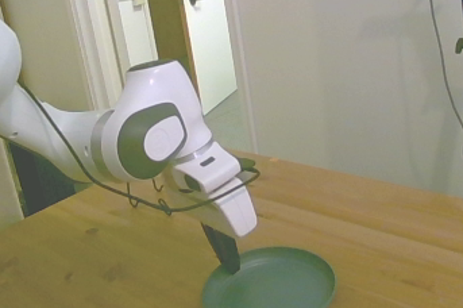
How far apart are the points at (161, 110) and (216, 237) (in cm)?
24.1
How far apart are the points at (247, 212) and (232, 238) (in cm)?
10.6
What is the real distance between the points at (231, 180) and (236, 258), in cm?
17.1
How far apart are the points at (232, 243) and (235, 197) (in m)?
0.130
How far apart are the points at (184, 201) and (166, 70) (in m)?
0.229
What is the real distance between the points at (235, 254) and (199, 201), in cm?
11.1
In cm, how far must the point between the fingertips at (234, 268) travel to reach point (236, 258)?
2.4
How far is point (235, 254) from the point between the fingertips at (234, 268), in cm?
3.2
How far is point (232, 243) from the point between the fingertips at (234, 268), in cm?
5.2
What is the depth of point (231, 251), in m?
0.802
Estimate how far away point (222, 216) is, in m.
0.724
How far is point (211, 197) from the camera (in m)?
0.703
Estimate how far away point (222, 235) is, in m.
0.783
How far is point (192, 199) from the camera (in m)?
0.783
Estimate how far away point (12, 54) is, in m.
0.507
